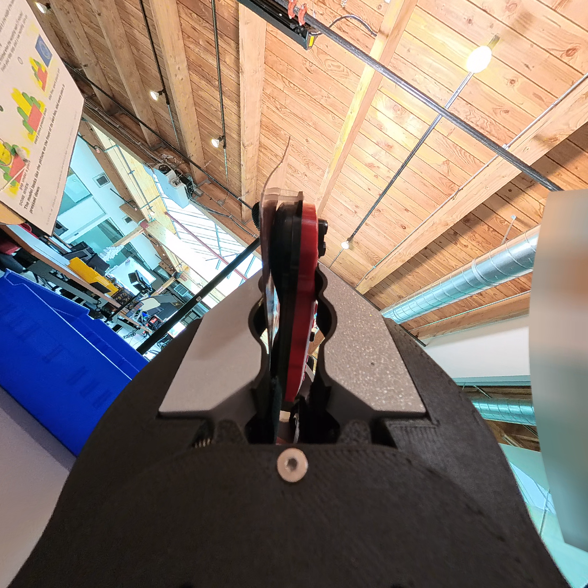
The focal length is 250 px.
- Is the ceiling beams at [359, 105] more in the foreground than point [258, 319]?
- no
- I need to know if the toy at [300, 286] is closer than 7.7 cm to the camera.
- no
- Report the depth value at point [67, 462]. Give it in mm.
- 294 mm
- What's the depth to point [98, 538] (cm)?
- 4.0 cm
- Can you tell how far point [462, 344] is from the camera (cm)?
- 297.1 cm
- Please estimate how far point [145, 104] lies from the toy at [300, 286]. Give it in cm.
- 585.0 cm
